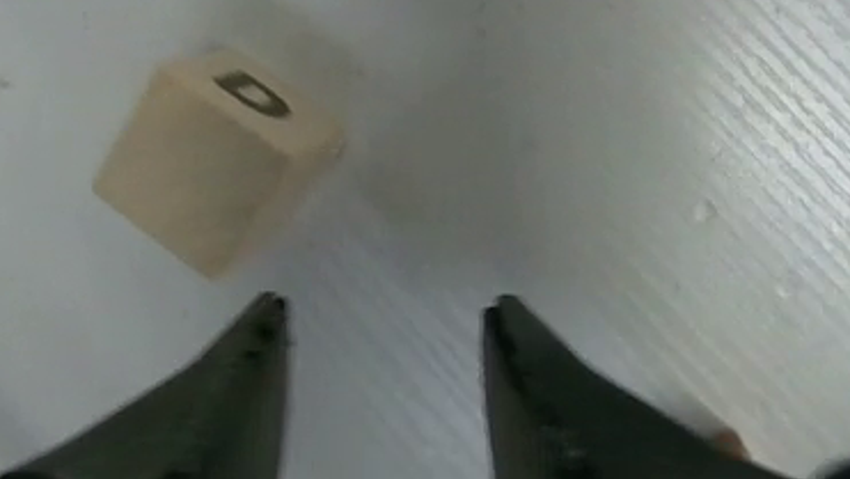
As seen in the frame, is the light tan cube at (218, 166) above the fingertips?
Yes.
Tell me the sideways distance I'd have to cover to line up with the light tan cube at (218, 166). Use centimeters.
Just about 2.8 centimetres to the left.
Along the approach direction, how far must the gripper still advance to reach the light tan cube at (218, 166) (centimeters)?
It's 2.2 centimetres.
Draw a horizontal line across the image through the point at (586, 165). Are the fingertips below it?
Yes.
